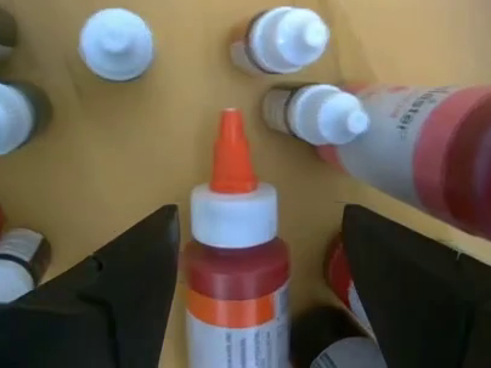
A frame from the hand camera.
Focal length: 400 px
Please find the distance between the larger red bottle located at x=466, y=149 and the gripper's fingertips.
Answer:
roughly 5.2 cm
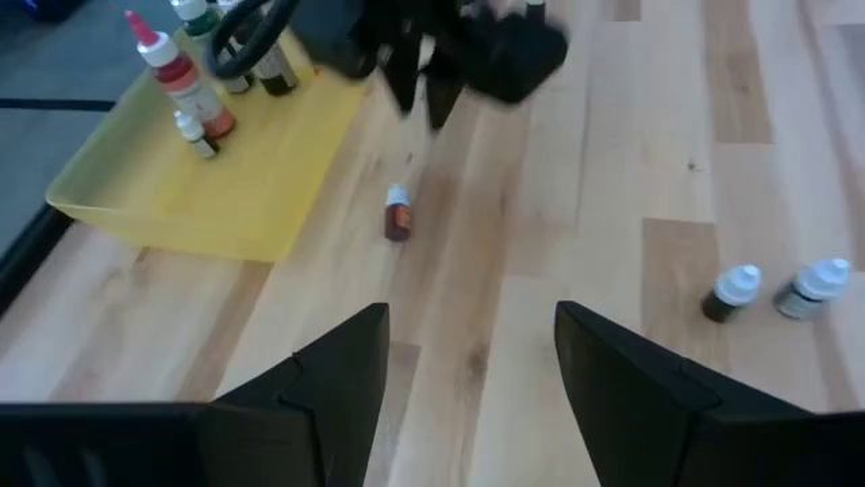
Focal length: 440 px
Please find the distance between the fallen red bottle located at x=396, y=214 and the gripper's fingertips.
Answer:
roughly 22.4 cm
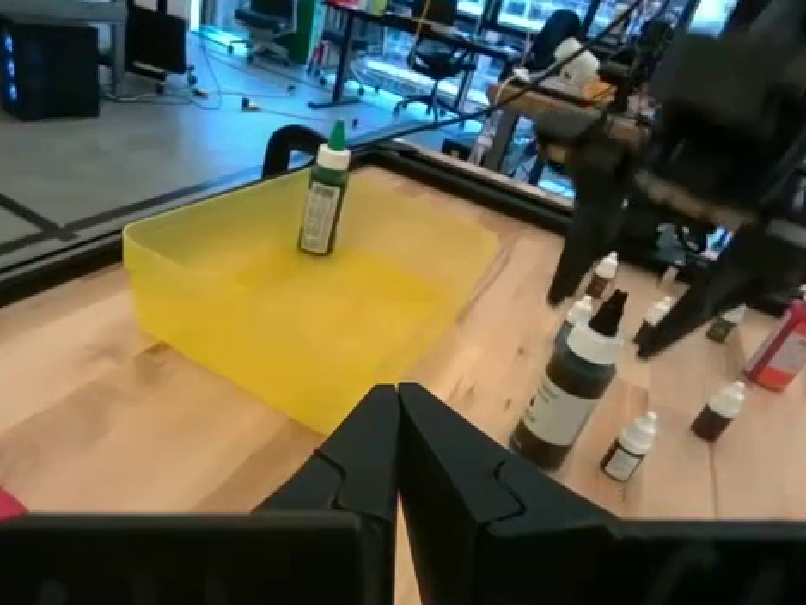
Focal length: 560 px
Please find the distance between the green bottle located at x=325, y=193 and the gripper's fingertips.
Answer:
roughly 39.8 cm
